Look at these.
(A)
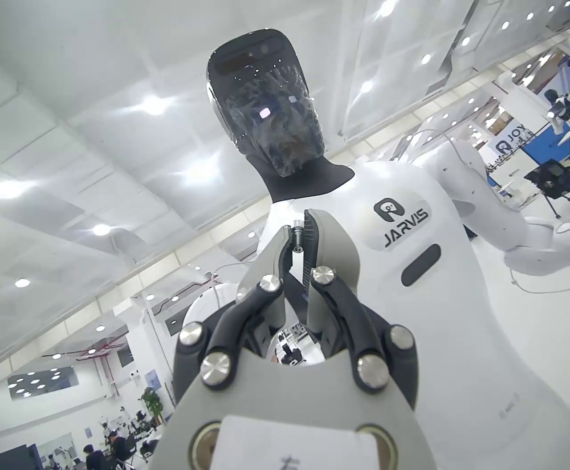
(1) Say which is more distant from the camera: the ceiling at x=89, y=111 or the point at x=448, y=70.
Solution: The point at x=448, y=70
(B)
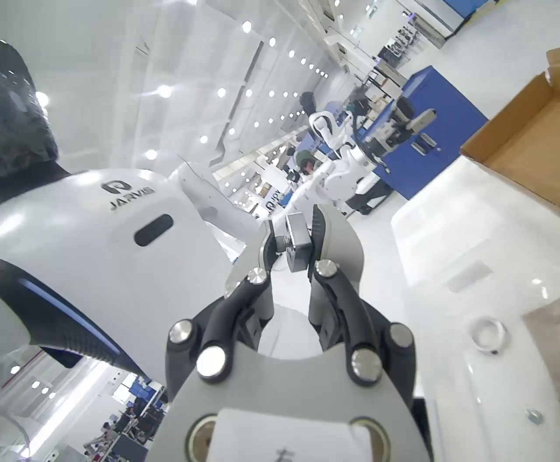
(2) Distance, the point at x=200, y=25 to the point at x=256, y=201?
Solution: 3.86 meters
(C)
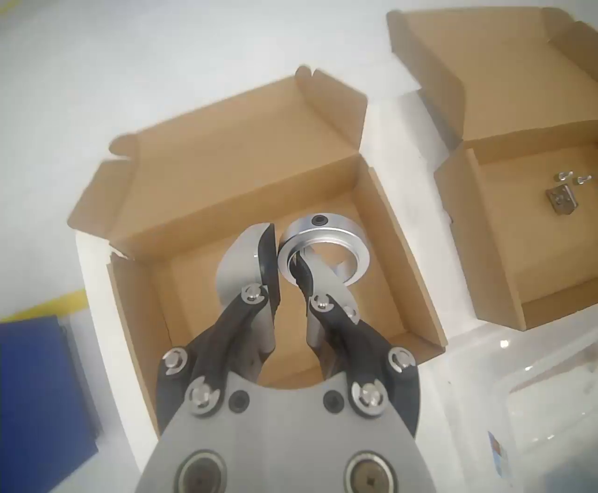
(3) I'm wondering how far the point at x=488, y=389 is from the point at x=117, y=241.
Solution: 0.50 meters
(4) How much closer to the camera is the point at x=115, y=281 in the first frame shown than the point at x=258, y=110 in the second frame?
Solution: 1.15 meters
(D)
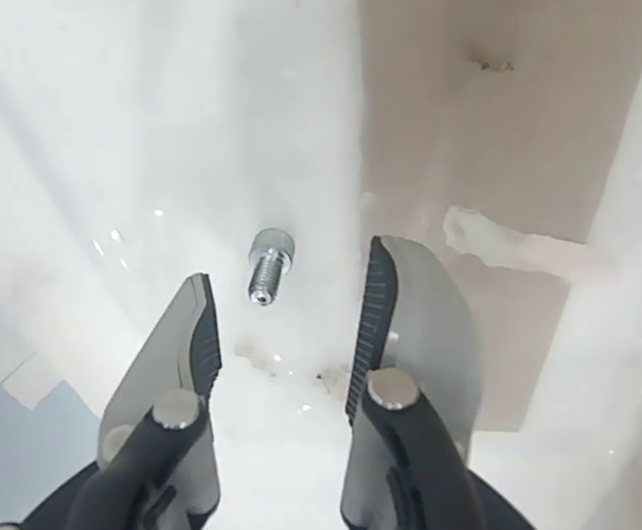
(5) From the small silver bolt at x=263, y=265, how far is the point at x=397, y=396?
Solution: 0.06 meters
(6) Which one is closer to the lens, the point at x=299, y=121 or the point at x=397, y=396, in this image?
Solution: The point at x=397, y=396
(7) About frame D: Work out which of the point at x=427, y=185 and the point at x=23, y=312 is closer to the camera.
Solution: The point at x=427, y=185
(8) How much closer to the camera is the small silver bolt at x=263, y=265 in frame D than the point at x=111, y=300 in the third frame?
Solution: 0.17 meters
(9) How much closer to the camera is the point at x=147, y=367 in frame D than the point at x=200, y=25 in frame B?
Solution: 3.43 meters
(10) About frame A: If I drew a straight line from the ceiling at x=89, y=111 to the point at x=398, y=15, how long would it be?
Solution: 4.91 meters
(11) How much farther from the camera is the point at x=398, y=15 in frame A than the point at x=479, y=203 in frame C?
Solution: 3.02 meters
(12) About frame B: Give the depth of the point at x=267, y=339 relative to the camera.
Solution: 0.36 meters
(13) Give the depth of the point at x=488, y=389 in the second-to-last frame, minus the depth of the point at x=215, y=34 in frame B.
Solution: -3.61 meters
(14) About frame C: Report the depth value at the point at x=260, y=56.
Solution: 0.49 meters
